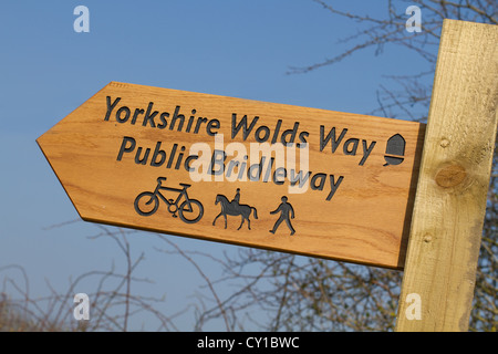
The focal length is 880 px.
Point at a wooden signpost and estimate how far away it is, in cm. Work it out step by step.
Location: (240, 172)
Endpoints: (38, 142), (413, 195)
Size in the image = sqrt((413 - 38)^2 + (195 - 142)^2) = 379 px
Real size ≈ 53.0 cm
Depth = focal length * real size / size in the image = 880 * 53.0 / 379 = 123.1 cm
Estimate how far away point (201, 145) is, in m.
1.246
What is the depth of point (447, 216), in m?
1.178
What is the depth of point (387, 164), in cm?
121.5
